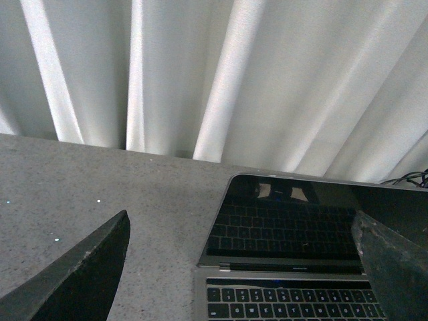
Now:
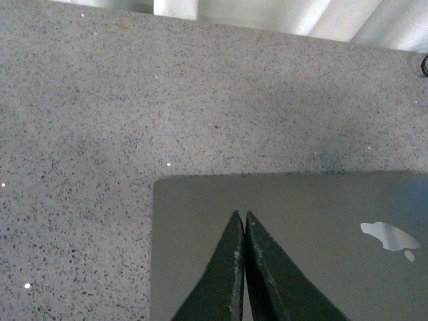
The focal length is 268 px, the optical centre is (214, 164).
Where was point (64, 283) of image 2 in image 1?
out of view
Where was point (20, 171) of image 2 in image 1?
hidden
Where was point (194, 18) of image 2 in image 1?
[219, 161]
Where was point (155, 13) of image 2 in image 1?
[194, 158]
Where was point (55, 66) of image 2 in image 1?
[134, 190]
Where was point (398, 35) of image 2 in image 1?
[356, 172]
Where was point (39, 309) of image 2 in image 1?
out of view
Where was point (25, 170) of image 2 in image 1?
hidden
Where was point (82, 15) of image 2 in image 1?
[151, 159]
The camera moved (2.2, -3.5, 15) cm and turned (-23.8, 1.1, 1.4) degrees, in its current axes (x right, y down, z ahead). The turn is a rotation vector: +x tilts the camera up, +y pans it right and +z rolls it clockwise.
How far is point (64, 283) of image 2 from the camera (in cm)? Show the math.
Match in image 1: out of view, so can't triangulate
Depth by eye ≈ 19.5 cm
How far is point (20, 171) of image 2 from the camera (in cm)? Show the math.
Match in image 1: hidden, so can't triangulate
Depth by eye ≈ 22.2 cm
